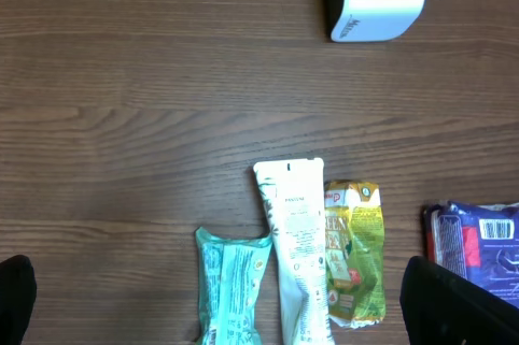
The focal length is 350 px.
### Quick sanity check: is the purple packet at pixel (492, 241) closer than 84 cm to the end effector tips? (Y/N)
Y.

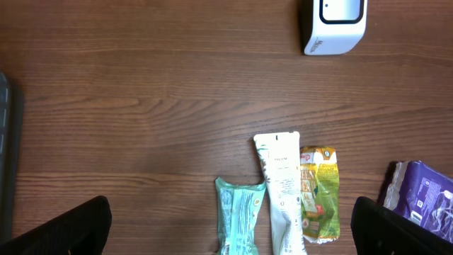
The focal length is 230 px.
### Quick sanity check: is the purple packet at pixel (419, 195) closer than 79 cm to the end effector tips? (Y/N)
Y.

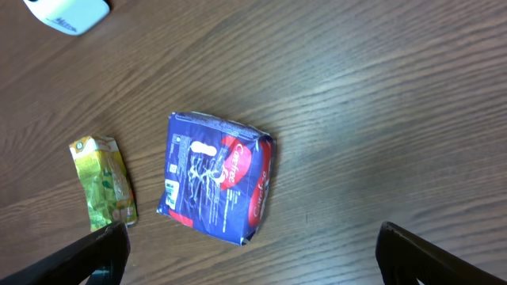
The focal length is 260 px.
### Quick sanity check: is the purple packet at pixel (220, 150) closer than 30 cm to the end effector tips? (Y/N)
Y.

